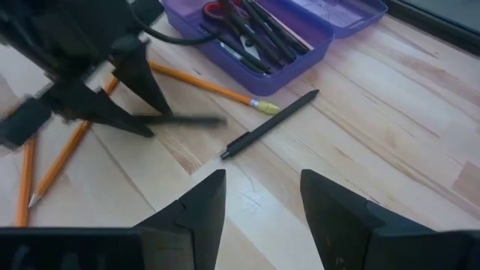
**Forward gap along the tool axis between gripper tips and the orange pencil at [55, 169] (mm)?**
The orange pencil at [55, 169]: 112 millimeters.

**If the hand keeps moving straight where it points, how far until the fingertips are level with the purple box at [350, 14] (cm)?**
I'd say 33.6 centimeters.

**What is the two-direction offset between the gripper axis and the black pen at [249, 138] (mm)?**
Aligning the claw with the black pen at [249, 138] in the end effector's frame takes 3 millimeters left and 35 millimeters down.

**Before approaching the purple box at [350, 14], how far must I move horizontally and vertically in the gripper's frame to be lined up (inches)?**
The gripper should go 6.4 inches right and 4.0 inches up.

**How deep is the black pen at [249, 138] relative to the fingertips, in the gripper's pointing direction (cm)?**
Something like 14.1 centimeters.

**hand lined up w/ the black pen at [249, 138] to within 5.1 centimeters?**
Yes

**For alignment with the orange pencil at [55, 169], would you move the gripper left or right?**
left

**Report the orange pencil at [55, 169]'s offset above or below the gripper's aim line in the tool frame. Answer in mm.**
Move the gripper 56 millimeters down.

